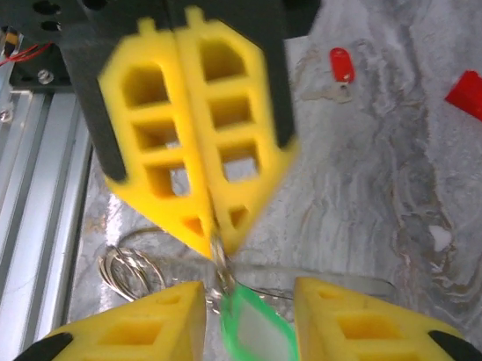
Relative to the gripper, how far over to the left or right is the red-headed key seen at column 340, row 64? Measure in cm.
Roughly 9.9 cm right.
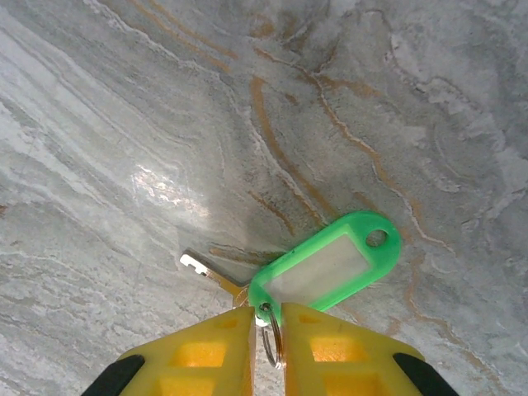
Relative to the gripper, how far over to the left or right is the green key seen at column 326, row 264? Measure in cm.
Roughly 1.7 cm right.
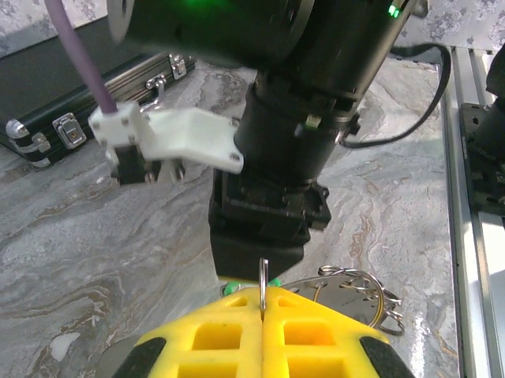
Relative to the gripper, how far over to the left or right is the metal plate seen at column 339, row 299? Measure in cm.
Roughly 6.7 cm right.
